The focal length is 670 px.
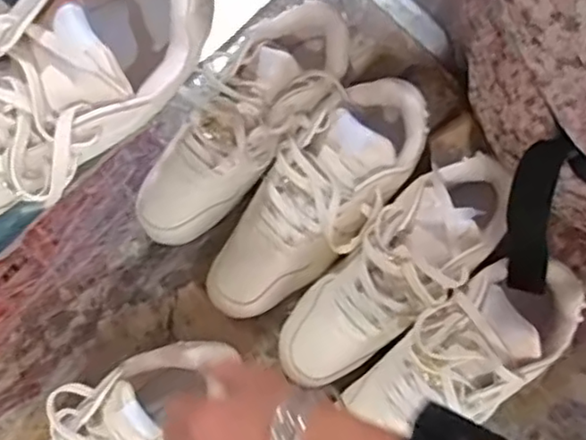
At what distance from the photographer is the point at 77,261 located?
2.164 feet

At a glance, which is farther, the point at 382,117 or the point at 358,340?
the point at 382,117

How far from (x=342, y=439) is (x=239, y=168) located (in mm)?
293

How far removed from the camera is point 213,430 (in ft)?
1.431

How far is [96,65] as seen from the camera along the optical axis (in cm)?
37.5

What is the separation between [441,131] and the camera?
26.50 inches

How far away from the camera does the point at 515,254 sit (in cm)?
56.3

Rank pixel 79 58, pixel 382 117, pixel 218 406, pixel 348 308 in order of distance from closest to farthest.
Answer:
pixel 79 58 → pixel 218 406 → pixel 348 308 → pixel 382 117

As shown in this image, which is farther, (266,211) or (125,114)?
(266,211)

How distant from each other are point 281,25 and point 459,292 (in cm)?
29.0

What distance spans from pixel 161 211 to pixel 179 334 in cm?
12.1

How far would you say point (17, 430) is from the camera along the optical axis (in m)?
0.629

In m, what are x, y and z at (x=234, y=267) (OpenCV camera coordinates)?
(-0.053, 0.043, 0.607)

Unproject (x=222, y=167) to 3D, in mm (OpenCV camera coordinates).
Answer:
(-63, -47, 603)

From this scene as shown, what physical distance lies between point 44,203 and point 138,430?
0.207 meters

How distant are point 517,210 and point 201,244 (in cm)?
30.4

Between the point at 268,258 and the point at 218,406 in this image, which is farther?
the point at 268,258

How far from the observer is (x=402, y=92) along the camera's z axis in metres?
0.589

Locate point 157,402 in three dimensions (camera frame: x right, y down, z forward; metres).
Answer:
(-0.124, 0.167, 0.619)

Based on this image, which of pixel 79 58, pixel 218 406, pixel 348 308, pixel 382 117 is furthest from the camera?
pixel 382 117

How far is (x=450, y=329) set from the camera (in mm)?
552

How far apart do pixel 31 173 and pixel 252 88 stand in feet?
0.818

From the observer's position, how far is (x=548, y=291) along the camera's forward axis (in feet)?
1.893
